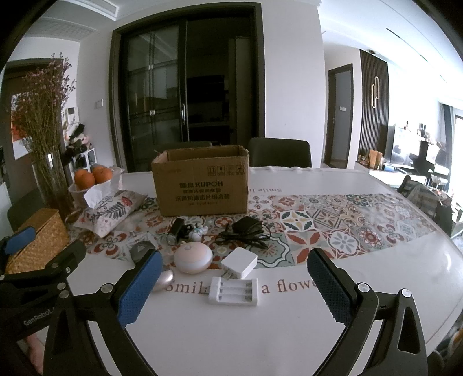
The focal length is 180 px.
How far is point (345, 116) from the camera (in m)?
2.668
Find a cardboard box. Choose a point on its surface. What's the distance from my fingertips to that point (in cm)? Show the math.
Where the fingertips would meet: at (235, 248), depth ≈ 12.9 cm
Cardboard box: at (195, 180), depth ≈ 40.0 cm
Forward = object depth - fingertip depth = 40.0 - 12.9 = 27.1 cm
Right of the fingertips ≈ -9.0 cm
Down from the fingertips ≈ -7.8 cm
Total distance = sqrt(forward^2 + right^2 + down^2) = sqrt(27.1^2 + (-9.0)^2 + (-7.8)^2) = 29.6 cm
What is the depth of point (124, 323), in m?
0.054
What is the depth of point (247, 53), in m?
1.348
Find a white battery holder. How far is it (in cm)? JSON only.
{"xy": [225, 291], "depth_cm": 25.1}
